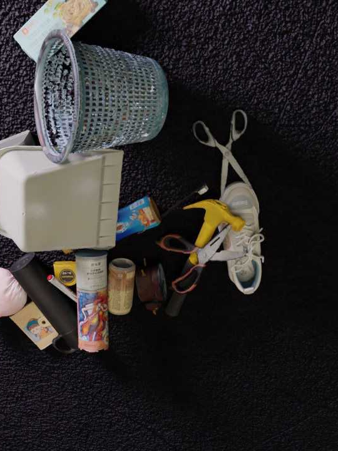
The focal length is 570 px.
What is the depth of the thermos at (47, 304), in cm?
128.8
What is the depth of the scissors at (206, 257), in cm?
118.7
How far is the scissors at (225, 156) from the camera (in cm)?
113.9
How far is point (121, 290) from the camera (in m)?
1.242
